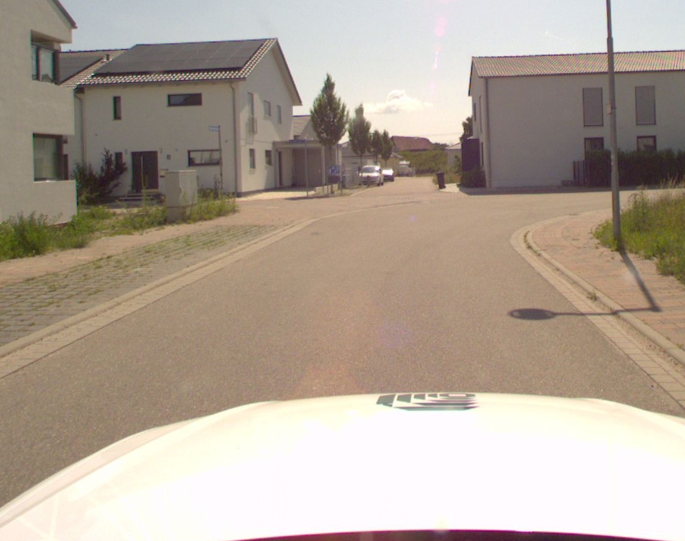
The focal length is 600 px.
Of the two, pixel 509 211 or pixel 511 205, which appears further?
pixel 511 205

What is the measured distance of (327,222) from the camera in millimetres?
16875

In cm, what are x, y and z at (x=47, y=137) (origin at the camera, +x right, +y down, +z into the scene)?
(-846, -390, 1840)

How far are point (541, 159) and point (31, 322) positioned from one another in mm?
28981

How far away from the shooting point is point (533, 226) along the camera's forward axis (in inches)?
589

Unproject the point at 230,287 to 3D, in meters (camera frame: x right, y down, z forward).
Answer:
(-1.38, 0.18, 8.11)

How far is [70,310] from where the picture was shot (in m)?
6.94

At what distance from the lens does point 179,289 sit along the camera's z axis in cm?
824

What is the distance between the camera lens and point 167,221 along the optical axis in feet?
56.7

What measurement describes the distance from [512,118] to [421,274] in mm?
25203

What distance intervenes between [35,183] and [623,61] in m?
29.3

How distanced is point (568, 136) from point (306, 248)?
23.9m

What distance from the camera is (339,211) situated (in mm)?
20641

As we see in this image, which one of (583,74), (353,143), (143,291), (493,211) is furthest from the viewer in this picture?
(353,143)

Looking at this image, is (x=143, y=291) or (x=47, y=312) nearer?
(x=47, y=312)

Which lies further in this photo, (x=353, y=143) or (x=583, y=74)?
(x=353, y=143)

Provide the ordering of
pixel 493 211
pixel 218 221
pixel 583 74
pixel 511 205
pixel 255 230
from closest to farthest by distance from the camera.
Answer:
pixel 255 230
pixel 218 221
pixel 493 211
pixel 511 205
pixel 583 74

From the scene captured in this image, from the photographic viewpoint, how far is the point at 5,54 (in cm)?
1614

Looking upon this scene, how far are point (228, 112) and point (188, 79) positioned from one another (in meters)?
2.46

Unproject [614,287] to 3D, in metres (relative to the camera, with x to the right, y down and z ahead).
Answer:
(3.36, 0.22, 7.19)

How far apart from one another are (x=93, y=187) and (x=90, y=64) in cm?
892

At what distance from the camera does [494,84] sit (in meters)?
30.9

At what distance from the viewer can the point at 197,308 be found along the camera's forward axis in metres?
7.07
